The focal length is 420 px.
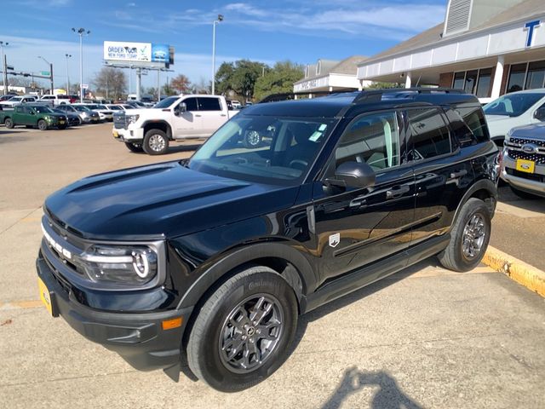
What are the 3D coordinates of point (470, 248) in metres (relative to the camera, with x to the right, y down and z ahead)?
(2.11, 0.47, 4.43)

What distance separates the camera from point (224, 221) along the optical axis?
95.0 inches

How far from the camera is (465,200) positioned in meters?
4.16

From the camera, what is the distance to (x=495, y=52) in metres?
15.1

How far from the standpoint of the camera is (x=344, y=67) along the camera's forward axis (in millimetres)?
38750

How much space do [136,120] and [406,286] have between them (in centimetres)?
1190

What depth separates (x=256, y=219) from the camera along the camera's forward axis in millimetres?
2535

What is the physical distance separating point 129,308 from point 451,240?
3.25m

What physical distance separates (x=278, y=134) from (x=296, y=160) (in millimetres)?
530

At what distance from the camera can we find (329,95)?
3982 millimetres

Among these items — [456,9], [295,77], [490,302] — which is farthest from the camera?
[295,77]

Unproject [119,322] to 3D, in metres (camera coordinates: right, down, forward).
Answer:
(-0.80, 0.62, 2.19)

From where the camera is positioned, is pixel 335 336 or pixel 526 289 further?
pixel 526 289

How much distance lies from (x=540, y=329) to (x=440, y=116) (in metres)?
2.05

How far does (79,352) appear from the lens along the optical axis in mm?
2996

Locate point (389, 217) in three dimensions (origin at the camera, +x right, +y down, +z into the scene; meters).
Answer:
(0.94, 0.11, 3.35)

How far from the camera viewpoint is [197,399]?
2.57 m

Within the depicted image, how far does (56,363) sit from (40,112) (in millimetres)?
28124

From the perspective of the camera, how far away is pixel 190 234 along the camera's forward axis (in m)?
2.28

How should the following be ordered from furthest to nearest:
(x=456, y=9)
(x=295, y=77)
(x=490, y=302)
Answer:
(x=295, y=77)
(x=456, y=9)
(x=490, y=302)

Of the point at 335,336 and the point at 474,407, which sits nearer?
the point at 474,407

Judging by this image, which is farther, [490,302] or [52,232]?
[490,302]

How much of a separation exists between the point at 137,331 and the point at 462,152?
11.3ft
